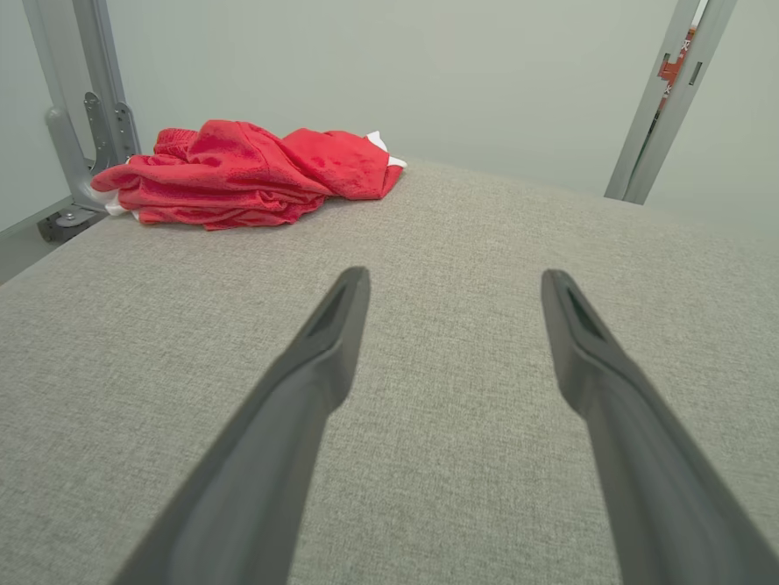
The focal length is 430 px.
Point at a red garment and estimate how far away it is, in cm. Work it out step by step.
Pixel: (228, 177)
Endpoints: (246, 123), (246, 225)
Size in pixels = 225 - 123 = 102 px
Physical size ≈ 7.6 cm
Depth = focal length · physical size / size in pixels = 430 · 7.6 / 102 = 32.0 cm
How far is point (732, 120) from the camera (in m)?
0.687
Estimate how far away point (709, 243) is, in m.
0.409
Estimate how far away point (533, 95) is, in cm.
71.9
